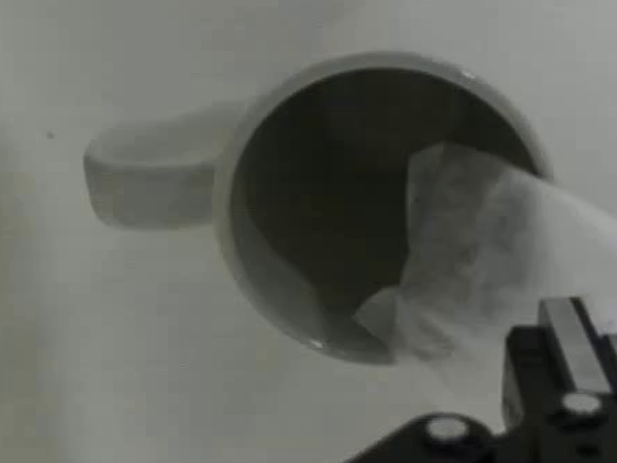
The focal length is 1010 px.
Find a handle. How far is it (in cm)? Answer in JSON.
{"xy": [150, 157], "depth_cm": 30.7}
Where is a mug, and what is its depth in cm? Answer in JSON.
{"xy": [321, 127], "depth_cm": 29.9}
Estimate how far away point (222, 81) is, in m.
0.296
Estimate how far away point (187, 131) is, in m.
0.303
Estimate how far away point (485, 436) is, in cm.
12.2
